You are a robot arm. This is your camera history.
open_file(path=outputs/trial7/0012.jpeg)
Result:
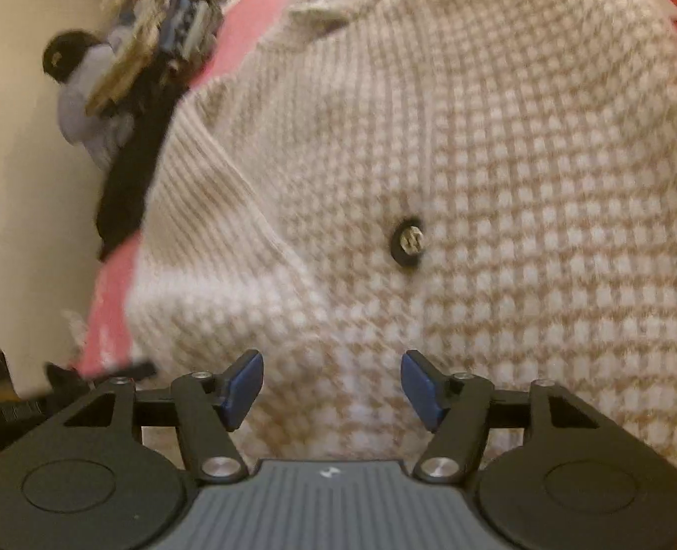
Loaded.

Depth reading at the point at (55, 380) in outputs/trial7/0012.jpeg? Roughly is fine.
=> Approximately 46 cm
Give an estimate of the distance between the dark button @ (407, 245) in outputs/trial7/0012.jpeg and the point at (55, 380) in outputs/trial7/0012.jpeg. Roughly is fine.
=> Approximately 60 cm
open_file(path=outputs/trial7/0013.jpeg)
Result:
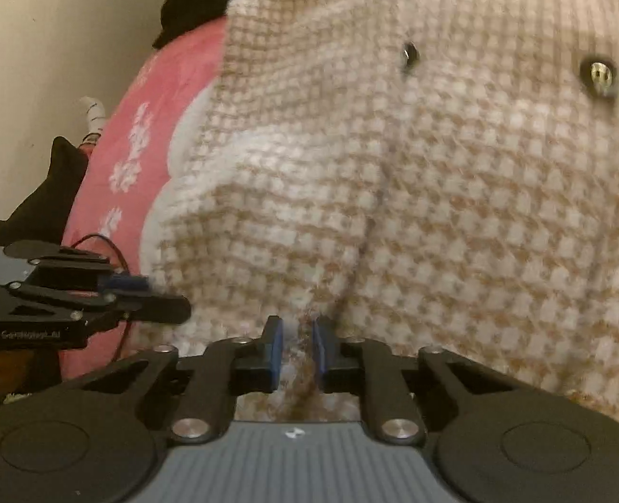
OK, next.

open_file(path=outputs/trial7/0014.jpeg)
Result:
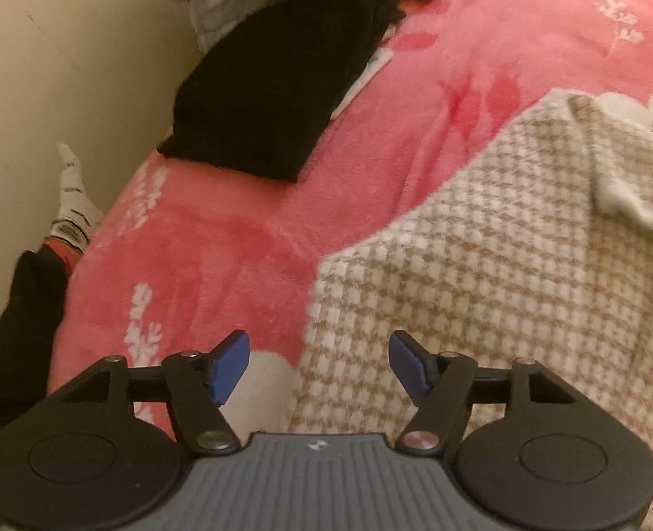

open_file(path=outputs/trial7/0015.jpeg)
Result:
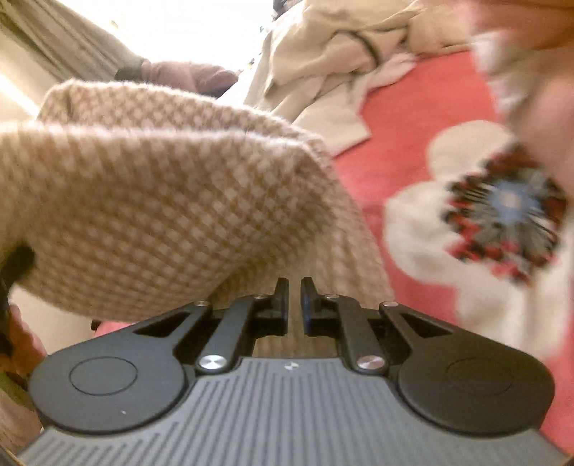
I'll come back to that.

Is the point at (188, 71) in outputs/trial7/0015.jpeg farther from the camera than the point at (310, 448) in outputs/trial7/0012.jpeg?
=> Yes
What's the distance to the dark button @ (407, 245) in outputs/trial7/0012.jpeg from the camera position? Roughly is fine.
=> Approximately 17 cm
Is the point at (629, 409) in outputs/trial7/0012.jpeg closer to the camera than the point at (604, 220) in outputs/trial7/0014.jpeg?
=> Yes
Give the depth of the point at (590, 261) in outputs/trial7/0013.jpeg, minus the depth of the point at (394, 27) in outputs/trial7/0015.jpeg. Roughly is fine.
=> -22 cm
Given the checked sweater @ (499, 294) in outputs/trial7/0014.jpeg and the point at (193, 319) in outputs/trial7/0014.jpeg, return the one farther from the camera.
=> The point at (193, 319) in outputs/trial7/0014.jpeg
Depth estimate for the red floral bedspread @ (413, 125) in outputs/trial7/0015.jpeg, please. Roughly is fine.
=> Approximately 27 cm
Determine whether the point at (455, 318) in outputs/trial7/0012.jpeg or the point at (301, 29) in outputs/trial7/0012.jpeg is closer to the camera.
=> The point at (455, 318) in outputs/trial7/0012.jpeg
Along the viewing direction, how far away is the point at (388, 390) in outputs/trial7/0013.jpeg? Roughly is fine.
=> Approximately 7 cm
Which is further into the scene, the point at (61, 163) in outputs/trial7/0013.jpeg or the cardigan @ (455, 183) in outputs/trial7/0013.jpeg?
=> The point at (61, 163) in outputs/trial7/0013.jpeg
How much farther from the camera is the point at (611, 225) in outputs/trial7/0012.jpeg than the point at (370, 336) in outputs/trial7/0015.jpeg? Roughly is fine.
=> 4 cm
